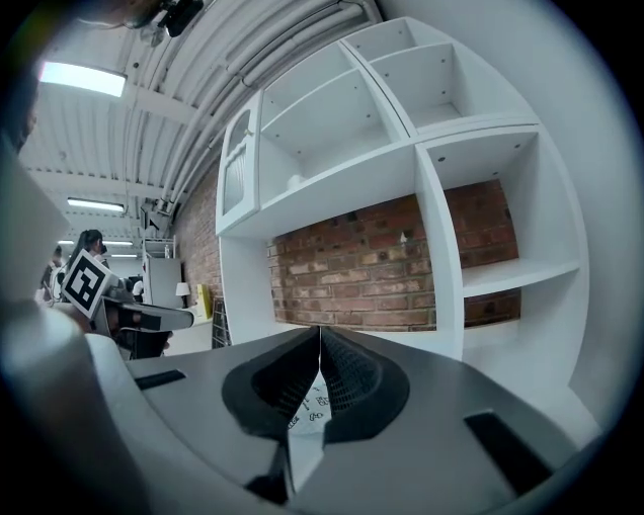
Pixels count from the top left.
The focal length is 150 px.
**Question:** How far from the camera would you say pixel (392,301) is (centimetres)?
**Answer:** Roughly 51.8 centimetres from the viewpoint.

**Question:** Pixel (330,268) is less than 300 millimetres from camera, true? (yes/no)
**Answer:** No.

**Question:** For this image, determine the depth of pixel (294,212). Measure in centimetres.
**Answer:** 47.0 centimetres from the camera.

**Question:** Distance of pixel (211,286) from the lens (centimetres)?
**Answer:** Looks like 134.3 centimetres.

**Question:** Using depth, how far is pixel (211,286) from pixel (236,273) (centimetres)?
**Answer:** ~108.8 centimetres

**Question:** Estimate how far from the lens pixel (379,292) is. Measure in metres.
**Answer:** Somewhere near 0.543 metres.

